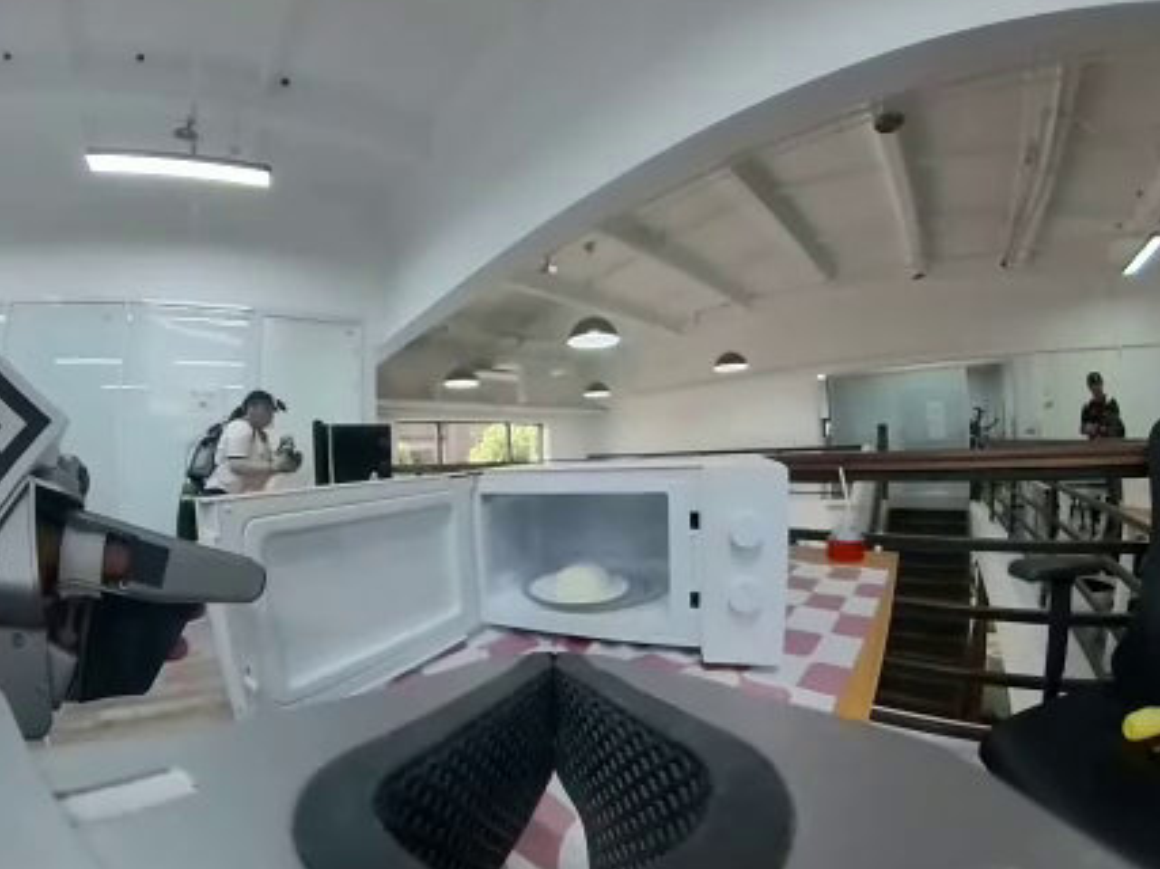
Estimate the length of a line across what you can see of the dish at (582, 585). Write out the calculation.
Actual size ≈ 15.9 cm
Edge pixels: (531, 585), (628, 585)
Size in the image = 628 - 531 = 97 px
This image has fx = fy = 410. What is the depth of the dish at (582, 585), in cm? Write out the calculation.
Depth = focal length × actual size / size in the image = 410 × 15.9 / 97 = 67.2 cm
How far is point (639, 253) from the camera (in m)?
4.28
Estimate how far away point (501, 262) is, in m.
2.29
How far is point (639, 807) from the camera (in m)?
0.07
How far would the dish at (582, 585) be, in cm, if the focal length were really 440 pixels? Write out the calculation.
Depth = focal length × actual size / size in the image = 440 × 15.9 / 97 = 72.1 cm
